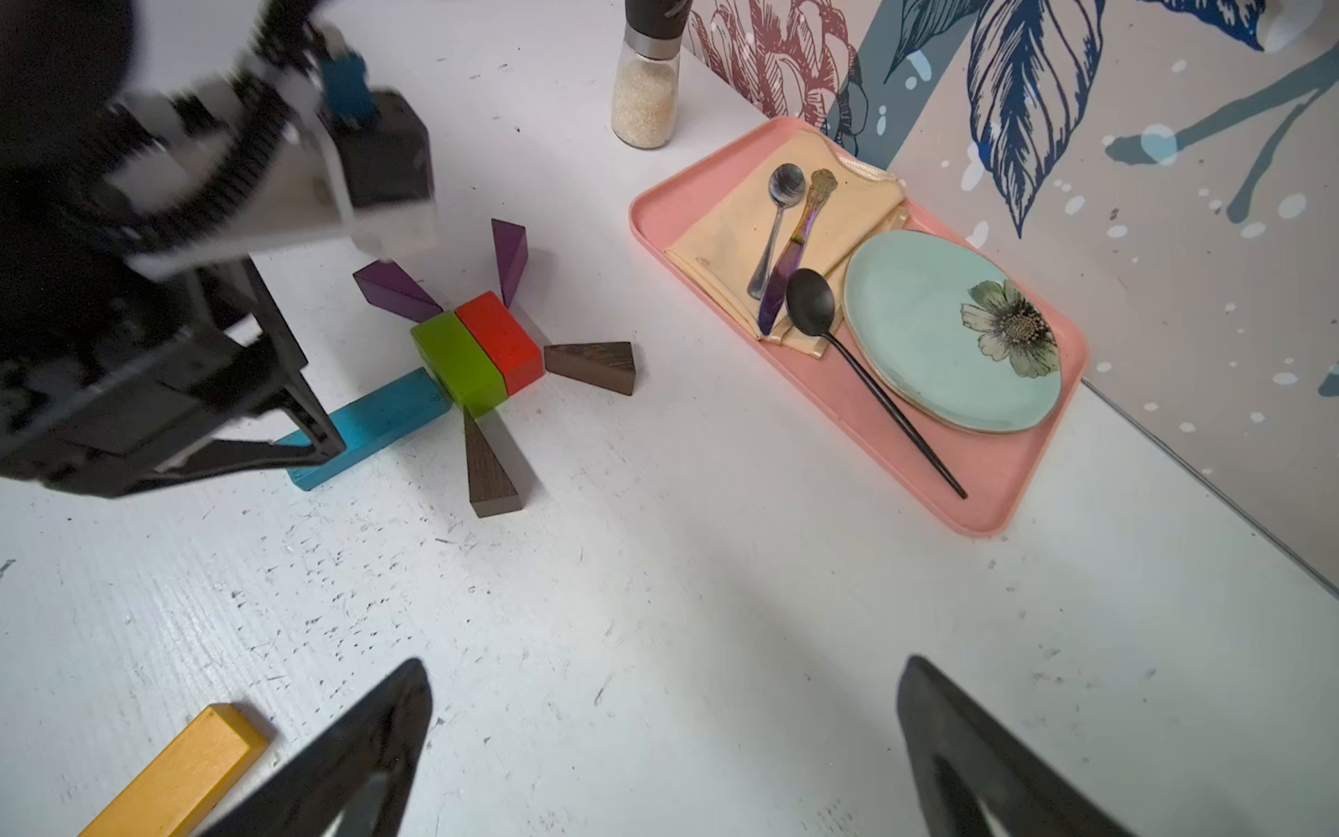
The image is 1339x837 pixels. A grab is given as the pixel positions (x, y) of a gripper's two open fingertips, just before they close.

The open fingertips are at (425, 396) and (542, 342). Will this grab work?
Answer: Yes

